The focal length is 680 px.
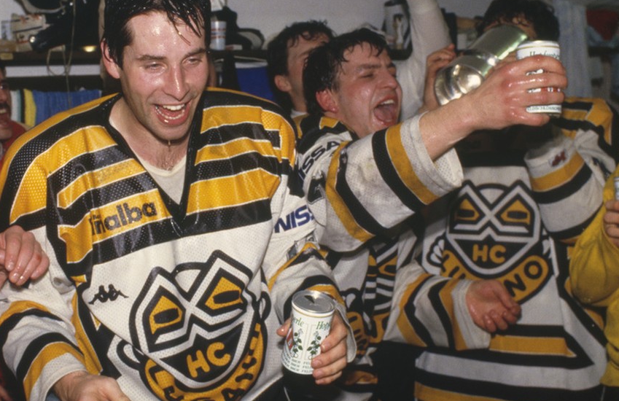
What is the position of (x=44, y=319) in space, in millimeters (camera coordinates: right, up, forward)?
(-701, -317, 1742)

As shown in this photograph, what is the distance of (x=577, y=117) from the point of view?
10.0ft

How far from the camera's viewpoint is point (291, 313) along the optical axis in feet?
5.70

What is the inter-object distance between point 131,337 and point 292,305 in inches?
17.9

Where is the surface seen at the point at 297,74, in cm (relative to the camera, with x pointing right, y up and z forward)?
(-7, 67, 362)

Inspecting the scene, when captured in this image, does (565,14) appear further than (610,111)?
Yes

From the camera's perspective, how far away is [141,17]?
182 centimetres

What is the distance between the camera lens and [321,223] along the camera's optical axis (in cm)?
211

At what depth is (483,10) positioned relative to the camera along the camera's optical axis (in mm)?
6014

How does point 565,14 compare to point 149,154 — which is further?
point 565,14

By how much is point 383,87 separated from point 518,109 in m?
1.25

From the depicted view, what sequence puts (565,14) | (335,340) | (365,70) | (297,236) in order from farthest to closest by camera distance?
(565,14) → (365,70) → (297,236) → (335,340)

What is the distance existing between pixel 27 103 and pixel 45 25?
474 millimetres

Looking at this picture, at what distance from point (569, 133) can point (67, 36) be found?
2678mm

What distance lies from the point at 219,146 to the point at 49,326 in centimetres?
69

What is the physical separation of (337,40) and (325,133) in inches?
30.6

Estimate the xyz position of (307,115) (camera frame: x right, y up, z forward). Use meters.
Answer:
(-0.01, 0.36, 2.90)

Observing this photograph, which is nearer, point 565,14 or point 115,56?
point 115,56

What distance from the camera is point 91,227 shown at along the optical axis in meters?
1.79

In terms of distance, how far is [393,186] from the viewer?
1888mm

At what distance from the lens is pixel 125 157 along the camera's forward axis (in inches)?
73.1

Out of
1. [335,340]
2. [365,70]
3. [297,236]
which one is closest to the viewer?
[335,340]

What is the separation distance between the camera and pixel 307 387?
8.58ft
